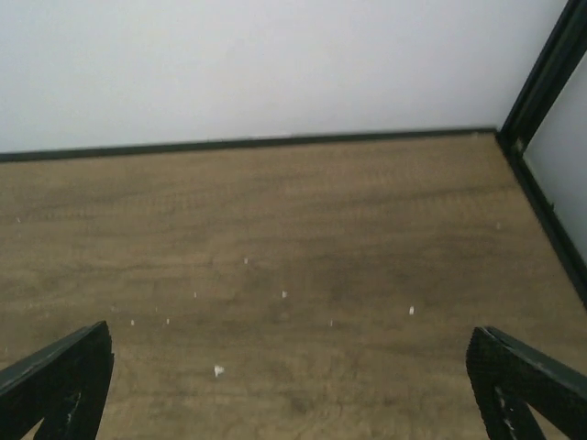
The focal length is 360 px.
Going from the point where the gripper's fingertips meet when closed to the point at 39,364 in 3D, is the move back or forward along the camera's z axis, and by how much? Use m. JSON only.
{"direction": "back", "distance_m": 0.025}

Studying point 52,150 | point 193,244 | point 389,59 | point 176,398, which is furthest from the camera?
point 52,150

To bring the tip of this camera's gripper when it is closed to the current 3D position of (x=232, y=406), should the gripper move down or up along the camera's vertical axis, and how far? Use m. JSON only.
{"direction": "down", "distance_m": 0.113}

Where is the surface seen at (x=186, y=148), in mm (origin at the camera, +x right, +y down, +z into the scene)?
(-144, -99, 490)

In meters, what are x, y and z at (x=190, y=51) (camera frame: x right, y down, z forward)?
(-0.115, -0.190, 0.402)

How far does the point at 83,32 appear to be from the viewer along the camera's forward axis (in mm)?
382

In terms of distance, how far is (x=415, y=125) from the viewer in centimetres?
48.9

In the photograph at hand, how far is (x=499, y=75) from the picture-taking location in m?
0.429

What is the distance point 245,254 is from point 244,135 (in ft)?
0.676

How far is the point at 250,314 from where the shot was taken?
325 millimetres

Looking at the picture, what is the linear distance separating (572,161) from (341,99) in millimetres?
273

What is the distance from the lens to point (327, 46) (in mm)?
400

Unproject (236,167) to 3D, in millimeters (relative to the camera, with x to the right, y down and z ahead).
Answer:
(-69, -65, 444)

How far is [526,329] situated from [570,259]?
0.101m

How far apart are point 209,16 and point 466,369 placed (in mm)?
401

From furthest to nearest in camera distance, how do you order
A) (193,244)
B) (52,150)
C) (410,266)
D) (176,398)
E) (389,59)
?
(52,150) → (389,59) → (193,244) → (410,266) → (176,398)

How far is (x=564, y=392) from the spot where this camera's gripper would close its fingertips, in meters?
0.057

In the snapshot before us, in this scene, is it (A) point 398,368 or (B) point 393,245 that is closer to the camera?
(A) point 398,368

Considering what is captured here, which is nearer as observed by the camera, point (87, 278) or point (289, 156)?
point (87, 278)

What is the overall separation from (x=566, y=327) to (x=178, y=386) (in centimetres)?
32.9

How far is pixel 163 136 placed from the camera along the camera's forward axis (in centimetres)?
49.9

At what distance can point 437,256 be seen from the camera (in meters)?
0.350

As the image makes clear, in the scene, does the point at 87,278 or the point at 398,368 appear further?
the point at 87,278

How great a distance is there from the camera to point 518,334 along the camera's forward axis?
0.299 meters

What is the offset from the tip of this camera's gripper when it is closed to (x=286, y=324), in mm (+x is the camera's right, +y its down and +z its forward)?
(-6, 58, 223)

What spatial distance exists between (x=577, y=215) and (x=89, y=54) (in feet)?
1.881

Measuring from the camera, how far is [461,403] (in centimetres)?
26.9
